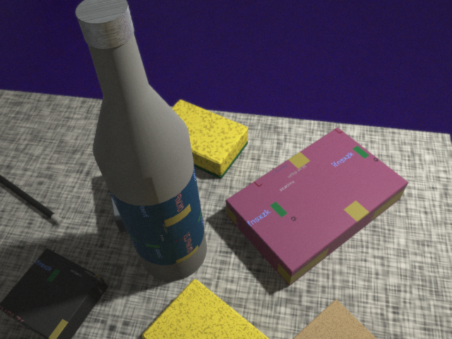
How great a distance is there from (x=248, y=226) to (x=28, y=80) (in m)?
2.00

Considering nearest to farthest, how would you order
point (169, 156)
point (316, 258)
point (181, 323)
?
point (169, 156) < point (181, 323) < point (316, 258)

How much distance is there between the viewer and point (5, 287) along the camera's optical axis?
1.528 feet

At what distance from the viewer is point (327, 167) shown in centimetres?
50.3

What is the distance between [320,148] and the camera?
52.1cm

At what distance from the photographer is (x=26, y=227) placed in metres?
0.51

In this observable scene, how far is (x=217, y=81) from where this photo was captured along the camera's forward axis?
2058 millimetres

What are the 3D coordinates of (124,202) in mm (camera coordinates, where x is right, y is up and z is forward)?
(-82, -27, 346)

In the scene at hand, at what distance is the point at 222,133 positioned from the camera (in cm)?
54.6

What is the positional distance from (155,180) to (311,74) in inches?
73.30

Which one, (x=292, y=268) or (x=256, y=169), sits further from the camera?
(x=256, y=169)

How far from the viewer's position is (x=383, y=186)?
48.3cm

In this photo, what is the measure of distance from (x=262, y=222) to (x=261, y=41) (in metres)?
1.92

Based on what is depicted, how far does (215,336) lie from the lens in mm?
395

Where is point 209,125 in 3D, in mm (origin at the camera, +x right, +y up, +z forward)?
(-22, 57, 556)

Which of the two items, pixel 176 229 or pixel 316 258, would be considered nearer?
pixel 176 229

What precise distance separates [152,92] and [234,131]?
25.4cm
